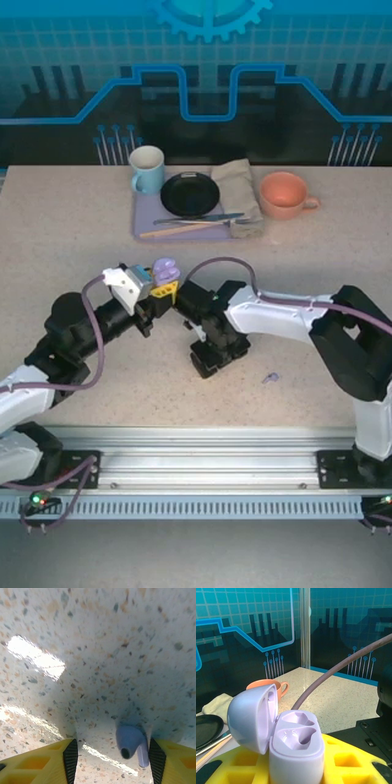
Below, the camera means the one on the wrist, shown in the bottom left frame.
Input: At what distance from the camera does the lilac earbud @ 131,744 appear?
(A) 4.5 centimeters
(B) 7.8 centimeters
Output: B
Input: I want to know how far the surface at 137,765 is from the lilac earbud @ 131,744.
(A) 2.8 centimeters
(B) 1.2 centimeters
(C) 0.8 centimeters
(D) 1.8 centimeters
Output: A
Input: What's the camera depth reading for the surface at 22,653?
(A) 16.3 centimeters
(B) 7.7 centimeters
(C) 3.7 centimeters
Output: B
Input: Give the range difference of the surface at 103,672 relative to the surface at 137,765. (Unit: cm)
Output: -2.2 centimeters.
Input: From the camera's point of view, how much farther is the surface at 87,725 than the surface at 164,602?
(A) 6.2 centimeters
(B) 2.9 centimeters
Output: B
